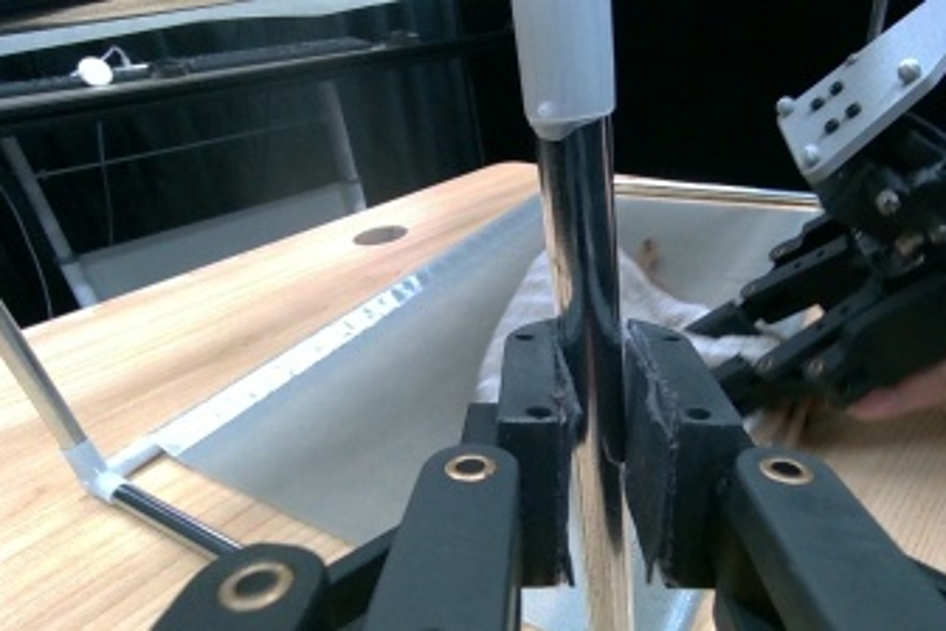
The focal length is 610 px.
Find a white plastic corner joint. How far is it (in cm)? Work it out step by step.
Pixel: (564, 26)
Edge pixels: (522, 70), (612, 70)
Apparent size = 612 - 522 = 90 px
True size ≈ 1.2 cm
Depth = focal length × true size / apparent size = 610 × 1.2 / 90 = 8.1 cm
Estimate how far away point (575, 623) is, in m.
0.200
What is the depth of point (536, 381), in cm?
8.8
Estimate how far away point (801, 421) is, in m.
0.275
